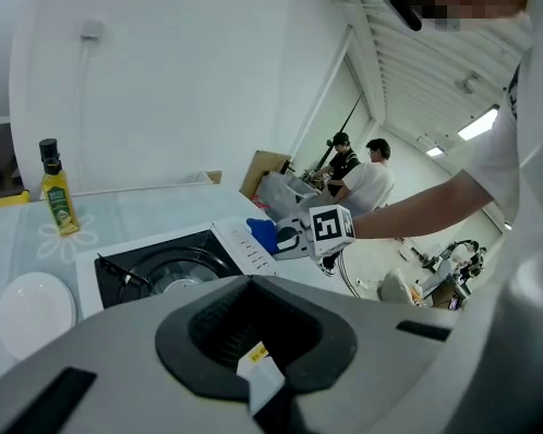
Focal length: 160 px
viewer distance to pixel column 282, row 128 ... 1520 mm
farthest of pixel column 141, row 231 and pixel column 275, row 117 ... Pixel column 275, row 117
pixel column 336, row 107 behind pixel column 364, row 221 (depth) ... 1929 mm
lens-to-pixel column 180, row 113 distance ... 739 mm
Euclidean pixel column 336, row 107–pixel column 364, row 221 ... 2777 mm
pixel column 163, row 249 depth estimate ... 230 mm
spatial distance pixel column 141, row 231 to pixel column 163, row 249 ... 148 mm
